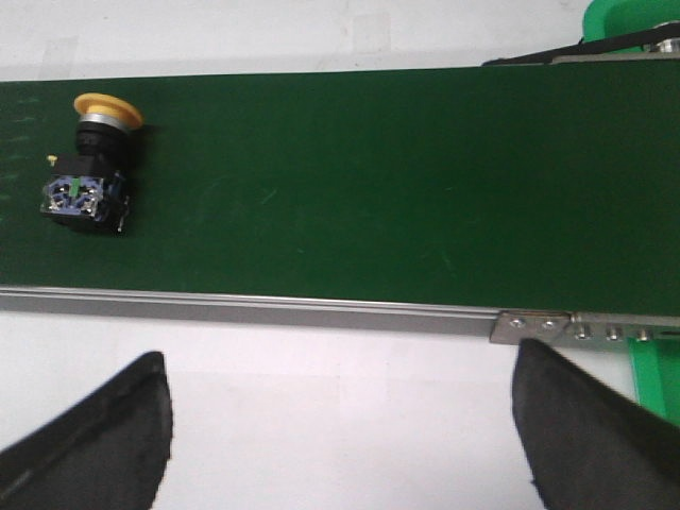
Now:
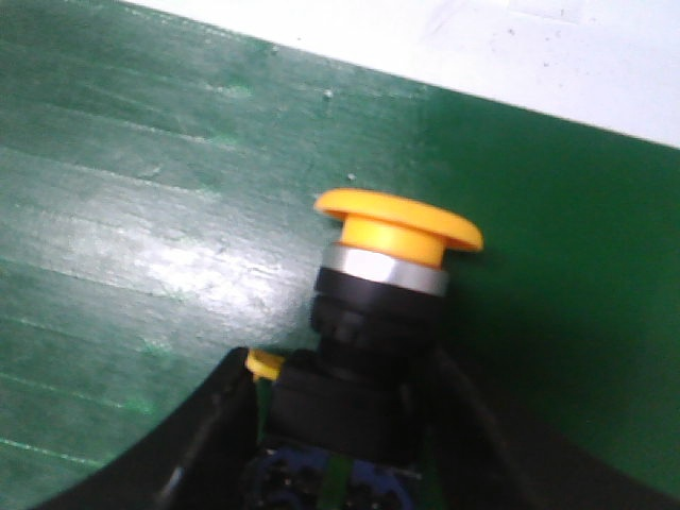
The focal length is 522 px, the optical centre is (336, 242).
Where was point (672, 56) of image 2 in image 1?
[443, 53]
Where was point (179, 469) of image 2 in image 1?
on the gripper
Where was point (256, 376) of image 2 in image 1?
on the gripper
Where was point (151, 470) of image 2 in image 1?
on the gripper
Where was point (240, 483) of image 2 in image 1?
on the gripper
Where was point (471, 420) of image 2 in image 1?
on the gripper
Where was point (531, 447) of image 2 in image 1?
on the gripper
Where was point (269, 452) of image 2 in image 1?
on the gripper
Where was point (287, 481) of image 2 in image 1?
on the gripper
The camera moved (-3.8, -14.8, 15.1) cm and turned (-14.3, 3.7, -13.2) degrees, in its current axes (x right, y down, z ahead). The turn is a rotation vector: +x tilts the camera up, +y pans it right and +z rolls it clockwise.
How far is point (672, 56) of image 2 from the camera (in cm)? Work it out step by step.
Match in image 1: (443, 53)
Lens distortion: small
Corrected for the turn = (443, 53) rotated by (14.3, -3.7, 13.2) degrees = (480, -76)
Disparity in x = 480 - 672 = -192 px
Pixels from centre = 480 - 336 = 144 px
Depth = (focal length × move right - pixels from centre × move ahead) / disparity = (522 × (-3.8) - 144 × 15.1) / (-192) = (-1983.6 - 2174.4) / (-192) = -4158 / (-192) = 21.7 cm
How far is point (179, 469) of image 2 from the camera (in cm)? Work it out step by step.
Match in image 1: it moves with the camera, so can't triangulate
Estimated depth ≈ 7.1 cm
